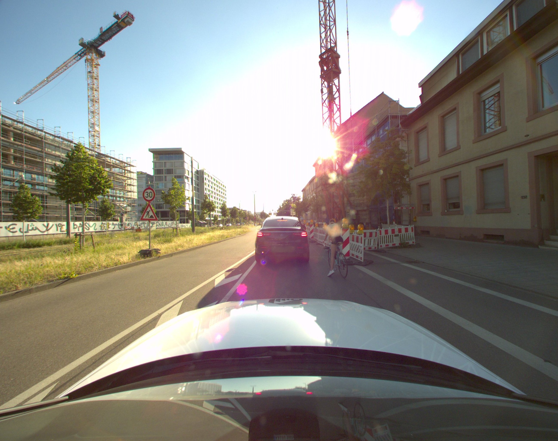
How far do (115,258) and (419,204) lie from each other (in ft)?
57.6

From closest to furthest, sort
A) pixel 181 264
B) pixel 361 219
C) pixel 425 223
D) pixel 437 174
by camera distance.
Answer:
pixel 181 264 < pixel 437 174 < pixel 425 223 < pixel 361 219

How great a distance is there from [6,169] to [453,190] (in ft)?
207

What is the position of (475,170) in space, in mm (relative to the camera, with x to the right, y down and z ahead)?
(9783, -2474, 10619)

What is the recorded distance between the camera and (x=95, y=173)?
10.7 meters

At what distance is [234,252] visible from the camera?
10401mm

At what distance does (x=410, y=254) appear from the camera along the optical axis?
886 centimetres

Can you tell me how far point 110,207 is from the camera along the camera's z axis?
31.3 m

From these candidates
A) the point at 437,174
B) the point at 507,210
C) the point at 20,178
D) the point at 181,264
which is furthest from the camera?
the point at 20,178

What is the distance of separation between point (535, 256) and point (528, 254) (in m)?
0.26

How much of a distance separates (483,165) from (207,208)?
29.2 metres

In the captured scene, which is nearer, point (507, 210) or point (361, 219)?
point (507, 210)

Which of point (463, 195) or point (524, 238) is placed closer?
point (524, 238)

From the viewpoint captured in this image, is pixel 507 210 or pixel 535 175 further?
pixel 507 210

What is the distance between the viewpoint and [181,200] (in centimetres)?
2099

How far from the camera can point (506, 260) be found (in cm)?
670

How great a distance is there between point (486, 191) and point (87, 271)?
16.4 m

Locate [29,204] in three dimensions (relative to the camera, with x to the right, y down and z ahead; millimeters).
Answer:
(-25786, -1434, 21260)

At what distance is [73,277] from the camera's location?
5.39 m

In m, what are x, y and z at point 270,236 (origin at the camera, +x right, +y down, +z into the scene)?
(-0.41, 0.59, 7.11)

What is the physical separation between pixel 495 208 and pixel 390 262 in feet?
21.6

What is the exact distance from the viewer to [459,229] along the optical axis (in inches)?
457

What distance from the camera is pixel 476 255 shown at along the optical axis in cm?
779
